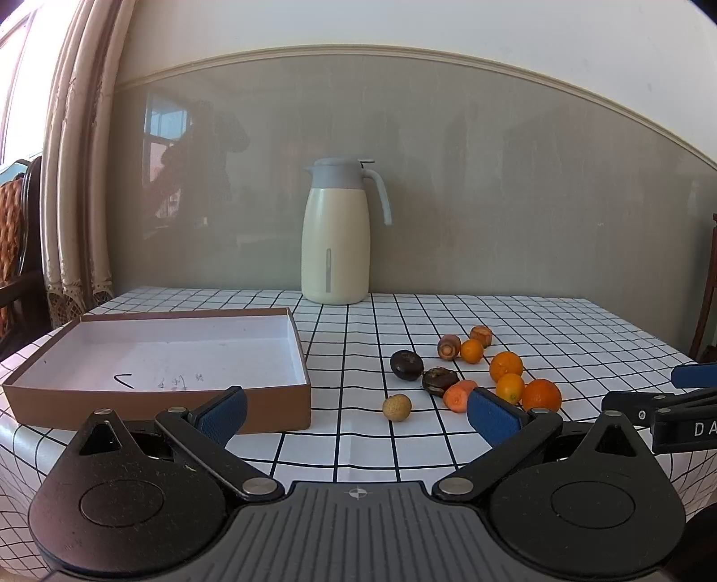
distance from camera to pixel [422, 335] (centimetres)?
Roughly 50.1 cm from the viewpoint.
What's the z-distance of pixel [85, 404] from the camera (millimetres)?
Around 211 mm.
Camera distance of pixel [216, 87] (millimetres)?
Around 598 mm.
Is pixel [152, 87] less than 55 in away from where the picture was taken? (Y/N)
Y
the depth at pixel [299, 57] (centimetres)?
It's 58.4 cm away.
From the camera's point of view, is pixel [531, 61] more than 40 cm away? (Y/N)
Y
